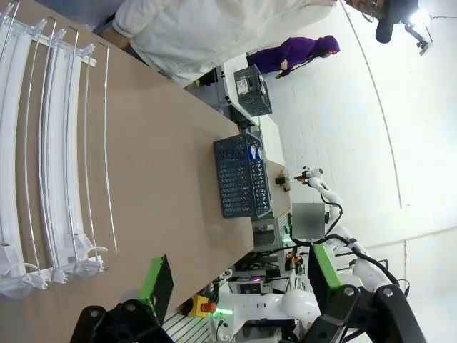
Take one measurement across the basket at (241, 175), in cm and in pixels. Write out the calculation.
Physical size ~ 27.2 cm
Edges: (236, 135), (247, 215)
Apparent size = sqrt((247 - 236)**2 + (215 - 135)**2) = 81 px
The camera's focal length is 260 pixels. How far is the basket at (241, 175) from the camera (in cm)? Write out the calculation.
Depth = focal length * physical size / apparent size = 260 * 27.2 / 81 = 87.3 cm
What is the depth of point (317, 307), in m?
0.817
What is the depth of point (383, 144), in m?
4.037
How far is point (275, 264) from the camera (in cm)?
300.0
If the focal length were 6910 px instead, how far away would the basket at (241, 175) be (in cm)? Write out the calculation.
Depth = focal length * physical size / apparent size = 6910 * 27.2 / 81 = 2320.4 cm
